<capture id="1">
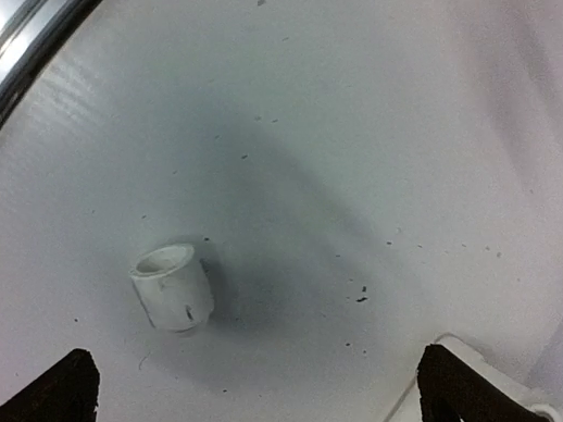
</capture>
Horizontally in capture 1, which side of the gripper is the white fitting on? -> left
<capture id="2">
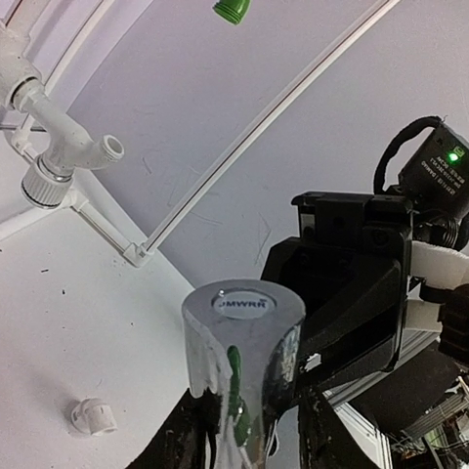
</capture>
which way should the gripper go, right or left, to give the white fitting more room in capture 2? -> right
